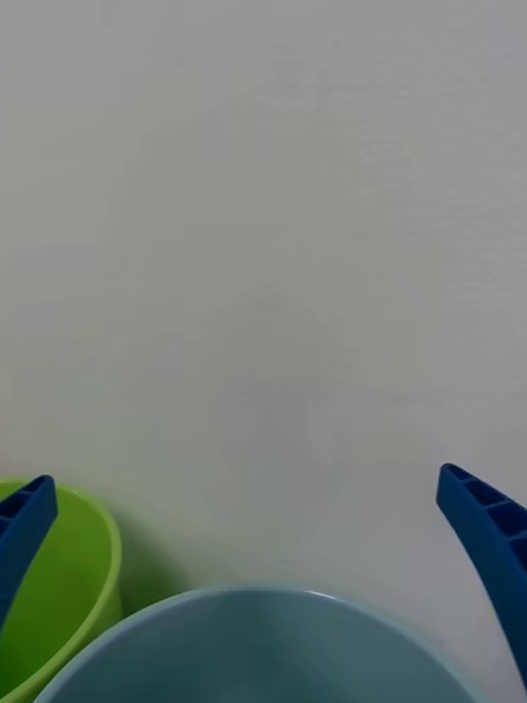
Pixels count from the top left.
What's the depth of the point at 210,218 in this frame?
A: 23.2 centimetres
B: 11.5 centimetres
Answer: A
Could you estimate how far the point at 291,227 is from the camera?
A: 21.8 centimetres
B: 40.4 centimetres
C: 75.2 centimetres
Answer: A
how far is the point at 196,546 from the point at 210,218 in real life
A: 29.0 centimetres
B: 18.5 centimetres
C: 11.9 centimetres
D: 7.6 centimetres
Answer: B
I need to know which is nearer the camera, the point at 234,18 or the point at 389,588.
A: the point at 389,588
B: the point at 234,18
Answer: B
